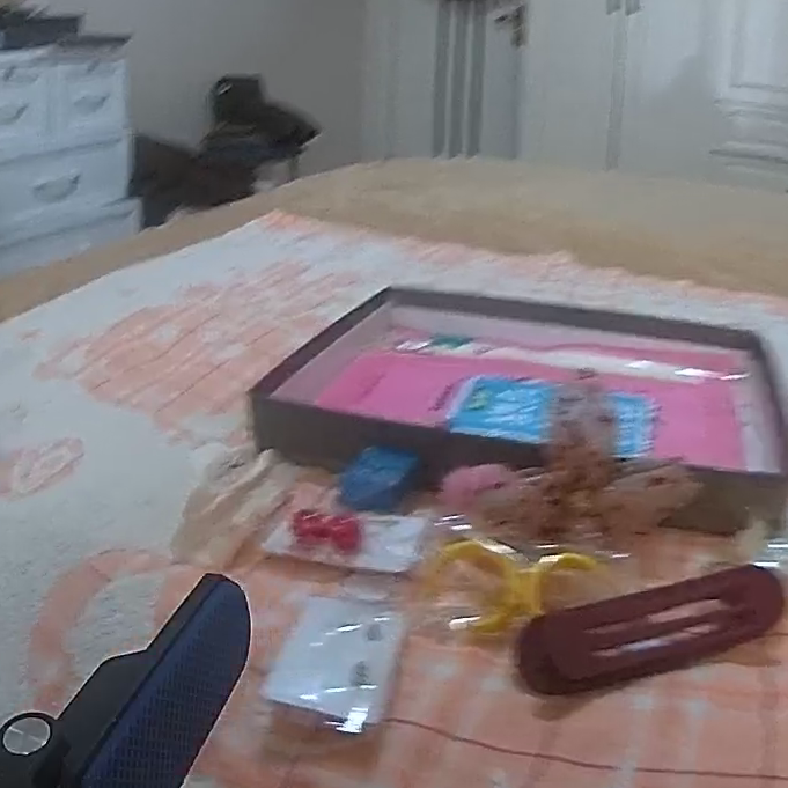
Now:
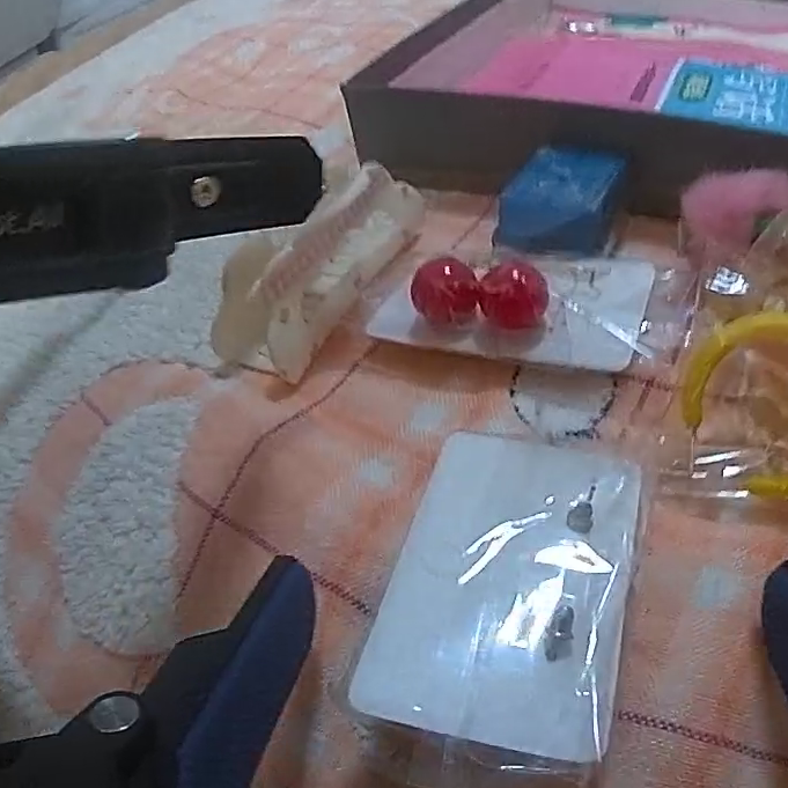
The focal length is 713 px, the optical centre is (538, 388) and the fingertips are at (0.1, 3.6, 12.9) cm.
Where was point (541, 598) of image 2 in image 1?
[350, 661]
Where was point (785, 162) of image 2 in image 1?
[503, 459]
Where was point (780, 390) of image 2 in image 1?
[480, 581]
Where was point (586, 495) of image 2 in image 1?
[376, 622]
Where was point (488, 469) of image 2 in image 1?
[328, 613]
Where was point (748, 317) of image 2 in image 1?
[456, 543]
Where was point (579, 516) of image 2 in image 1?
[372, 631]
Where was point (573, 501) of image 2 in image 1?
[369, 624]
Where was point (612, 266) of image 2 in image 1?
[402, 519]
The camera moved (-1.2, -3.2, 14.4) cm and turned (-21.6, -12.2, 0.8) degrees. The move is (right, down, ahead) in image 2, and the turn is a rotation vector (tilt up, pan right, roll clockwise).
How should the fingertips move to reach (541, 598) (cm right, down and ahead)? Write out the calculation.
Match in image 1: (350, 661)
Lens distortion: too large to triangulate
Estimated depth ≈ 11.4 cm
Right of the camera ≈ 0.1 cm
Down from the camera ≈ 3.5 cm
Offset = (right, down, depth) − fingertips = (0.1, 3.5, 11.4) − (0.1, 3.6, 12.9) = (0.0, -0.1, -1.5) cm
Would the fingertips close on that exact spot? yes
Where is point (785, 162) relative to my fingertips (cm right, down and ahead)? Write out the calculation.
Match in image 1: (503, 459)
Lens distortion: too large to triangulate
Estimated depth ≈ 19.4 cm
Right of the camera ≈ 7.3 cm
Down from the camera ≈ -6.7 cm
Offset = (right, down, depth) − fingertips = (7.3, -6.7, 19.4) − (0.1, 3.6, 12.9) = (7.2, -10.3, 6.5) cm
Would the fingertips close on that exact spot? no
